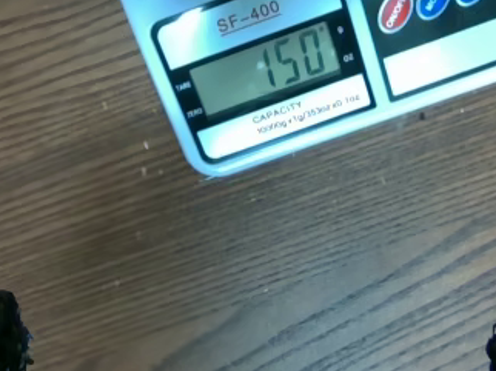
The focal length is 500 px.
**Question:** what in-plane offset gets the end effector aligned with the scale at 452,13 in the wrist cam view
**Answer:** right: 6.6 cm; up: 3.6 cm

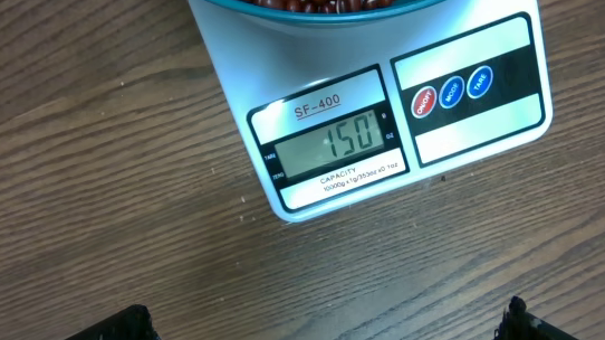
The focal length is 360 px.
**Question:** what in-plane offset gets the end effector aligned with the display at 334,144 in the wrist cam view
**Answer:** right: 0.1 cm; up: 1.6 cm

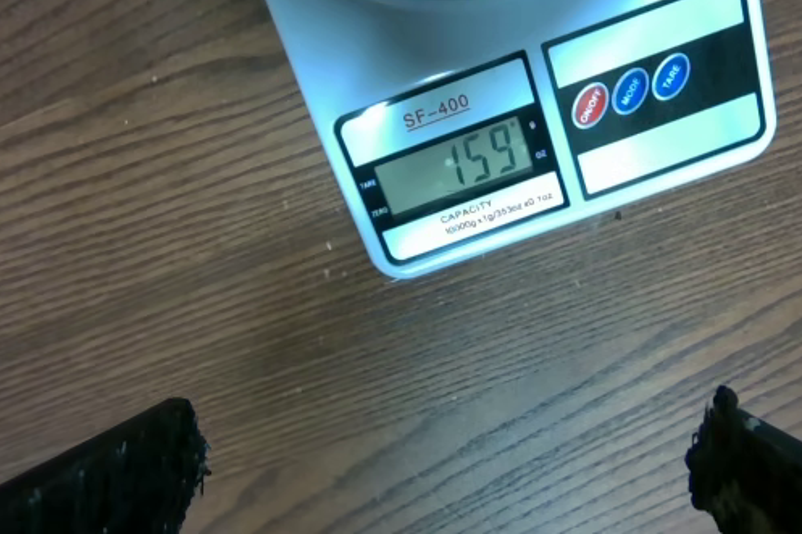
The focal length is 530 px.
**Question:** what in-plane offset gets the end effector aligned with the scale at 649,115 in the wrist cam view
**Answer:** right: 6.6 cm; up: 3.3 cm

